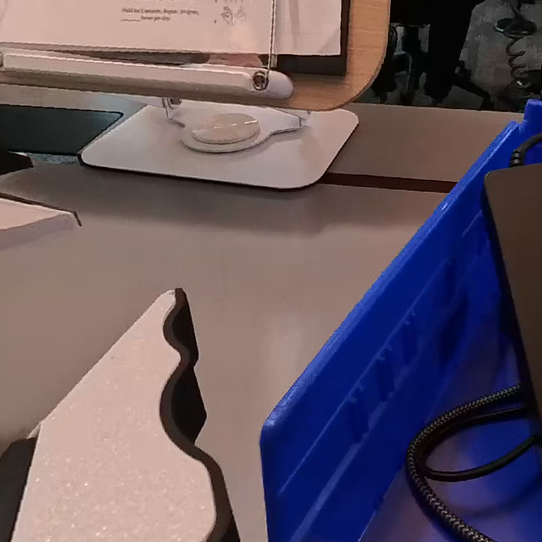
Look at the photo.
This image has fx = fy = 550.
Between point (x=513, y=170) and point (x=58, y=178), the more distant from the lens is point (x=58, y=178).
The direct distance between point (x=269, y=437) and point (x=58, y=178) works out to 0.44 meters.
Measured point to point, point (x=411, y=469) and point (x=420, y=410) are 0.03 meters apart.
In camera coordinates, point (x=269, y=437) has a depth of 0.16 meters.
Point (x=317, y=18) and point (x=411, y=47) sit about 2.09 meters from each other.
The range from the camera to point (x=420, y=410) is 0.26 meters.
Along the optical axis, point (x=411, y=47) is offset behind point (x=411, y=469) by 2.02 meters.
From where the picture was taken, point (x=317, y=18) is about 0.38 meters away.
